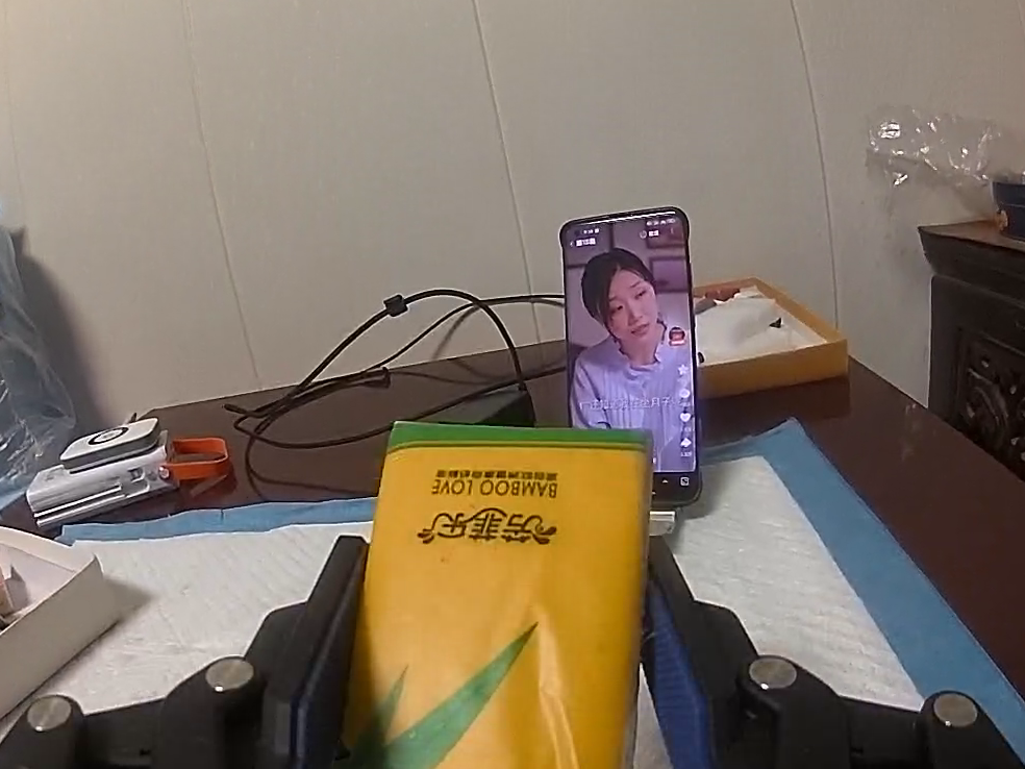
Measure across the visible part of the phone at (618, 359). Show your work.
True size ≈ 7.1 cm
Edges: (567, 362), (695, 356)
Size in pixels = √((695 − 567)² + (362 − 356)²) = 128 px
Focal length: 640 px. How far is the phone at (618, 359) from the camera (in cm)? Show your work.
Distance from the camera = focal length × true size / size in pixels = 640 × 7.1 / 128 = 35.5 cm
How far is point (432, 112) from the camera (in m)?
0.723
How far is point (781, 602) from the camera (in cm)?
24.9
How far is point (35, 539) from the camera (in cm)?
36.2
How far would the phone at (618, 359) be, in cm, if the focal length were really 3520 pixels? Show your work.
Distance from the camera = focal length × true size / size in pixels = 3520 × 7.1 / 128 = 195.2 cm
